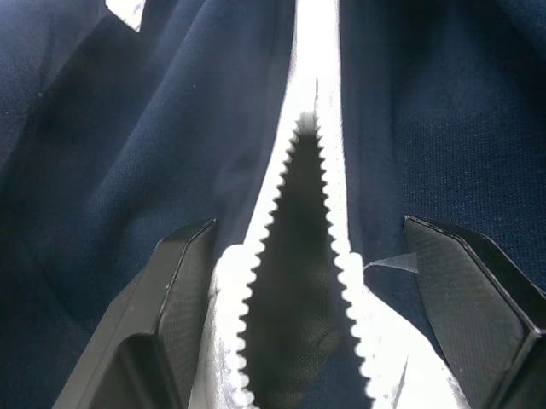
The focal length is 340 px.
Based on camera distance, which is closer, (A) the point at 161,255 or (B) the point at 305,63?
(A) the point at 161,255

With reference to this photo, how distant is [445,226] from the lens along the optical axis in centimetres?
8.5

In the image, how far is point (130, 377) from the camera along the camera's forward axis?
0.06m

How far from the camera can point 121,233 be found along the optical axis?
0.332ft

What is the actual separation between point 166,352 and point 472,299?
63mm

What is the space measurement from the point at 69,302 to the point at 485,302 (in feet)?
0.35

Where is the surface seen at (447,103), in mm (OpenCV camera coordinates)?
(56, -33, 106)

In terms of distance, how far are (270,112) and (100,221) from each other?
0.06 meters

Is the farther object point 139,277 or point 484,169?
point 484,169

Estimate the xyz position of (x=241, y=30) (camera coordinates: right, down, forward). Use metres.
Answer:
(-0.011, -0.064, 0.121)

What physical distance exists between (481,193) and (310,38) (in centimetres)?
7.1

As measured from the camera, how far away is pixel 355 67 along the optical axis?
108 millimetres

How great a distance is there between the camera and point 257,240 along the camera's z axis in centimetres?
8.3

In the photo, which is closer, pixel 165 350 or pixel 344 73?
pixel 165 350

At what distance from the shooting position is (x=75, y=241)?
0.10m

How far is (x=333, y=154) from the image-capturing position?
0.302 ft

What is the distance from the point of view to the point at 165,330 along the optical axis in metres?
0.06

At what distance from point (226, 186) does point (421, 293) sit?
6.5cm

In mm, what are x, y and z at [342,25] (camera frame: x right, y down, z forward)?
(23, -61, 111)

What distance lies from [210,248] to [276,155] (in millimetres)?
31

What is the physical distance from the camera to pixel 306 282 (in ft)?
0.31
